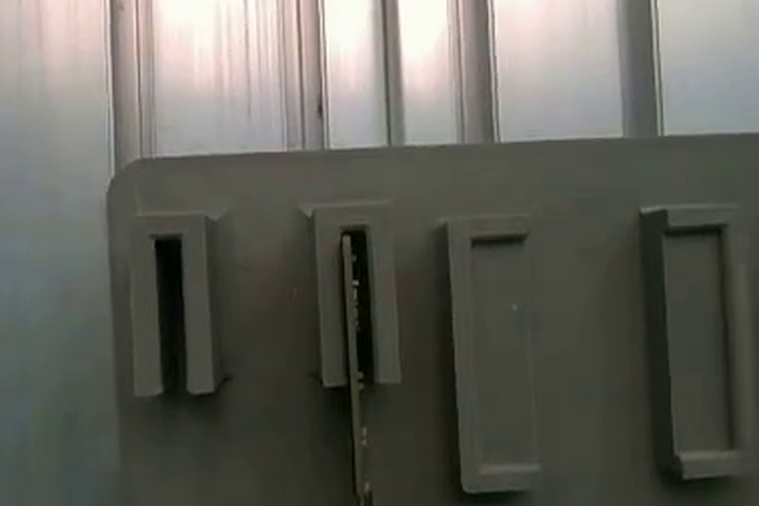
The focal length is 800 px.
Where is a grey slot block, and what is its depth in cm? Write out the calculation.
Location: (489, 249)
Edge pixels: (486, 216), (500, 490)
Size in pixels = sqrt((500 - 486)^2 + (490 - 216)^2) = 274 px
Actual size ≈ 5.7 cm
Depth = focal length * actual size / size in pixels = 800 * 5.7 / 274 = 16.6 cm
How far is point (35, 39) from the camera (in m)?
0.182
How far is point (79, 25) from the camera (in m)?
0.183
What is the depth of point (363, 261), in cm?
15.7
